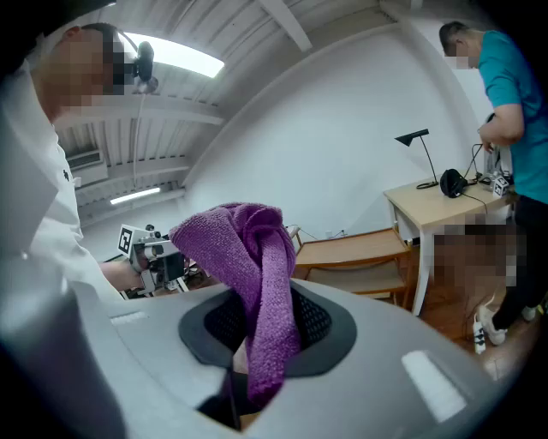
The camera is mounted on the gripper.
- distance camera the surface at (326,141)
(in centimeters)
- about 126.1 centimeters
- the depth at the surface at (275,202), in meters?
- about 1.861 meters
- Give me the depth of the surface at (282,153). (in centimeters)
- about 158.4 centimeters
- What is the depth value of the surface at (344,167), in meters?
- about 1.250 meters
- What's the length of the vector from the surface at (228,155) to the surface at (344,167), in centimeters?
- about 185.8 centimeters
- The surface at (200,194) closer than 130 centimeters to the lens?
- nope
